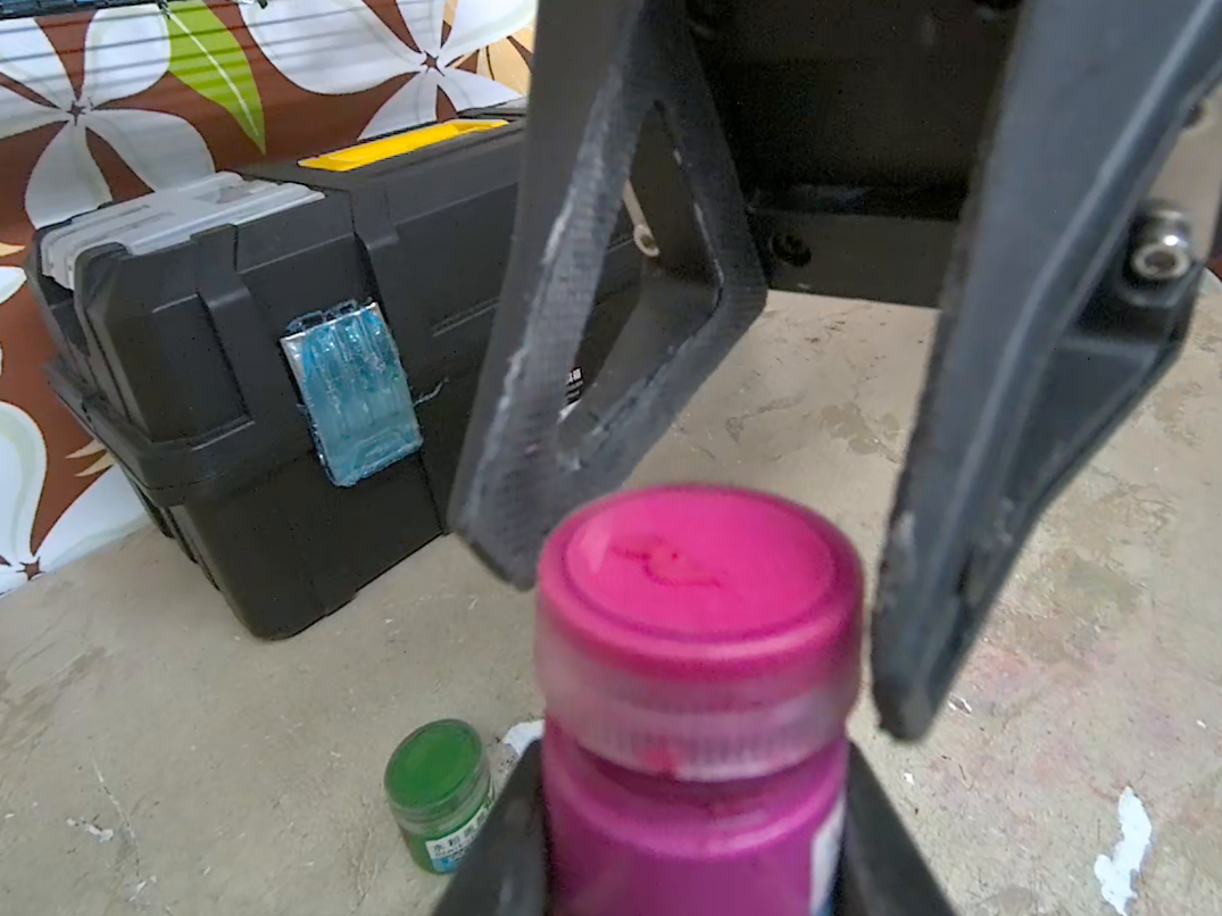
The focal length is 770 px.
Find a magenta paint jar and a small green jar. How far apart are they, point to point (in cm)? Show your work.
Magenta paint jar: at (701, 586), depth: about 7.2 cm
Small green jar: at (437, 767), depth: about 26.5 cm
Offset across the image: about 14.6 cm
Depth offset = 26.5 - 7.2 = 19.3 cm
Distance = sqrt(offset across the image^2 + depth offset^2) = sqrt(14.6^2 + 19.3^2) = 24.2 cm
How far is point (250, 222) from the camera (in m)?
0.34
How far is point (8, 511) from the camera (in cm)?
46.8
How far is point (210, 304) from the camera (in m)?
0.31
